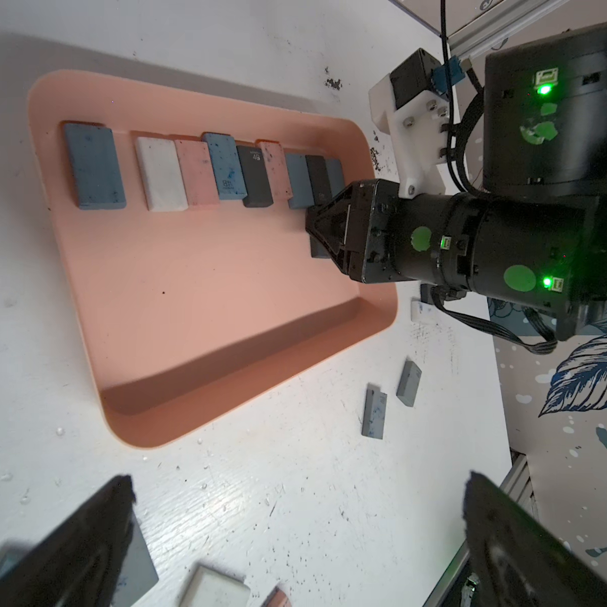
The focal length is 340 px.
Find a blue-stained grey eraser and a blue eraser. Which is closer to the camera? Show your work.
Blue-stained grey eraser: at (91, 144), depth ≈ 19.9 cm
Blue eraser: at (225, 163), depth ≈ 25.7 cm
Comparison: 19.9 < 25.7
Answer: blue-stained grey eraser
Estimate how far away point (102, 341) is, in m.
0.20
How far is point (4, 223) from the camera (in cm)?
17.9
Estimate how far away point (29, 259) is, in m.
0.18
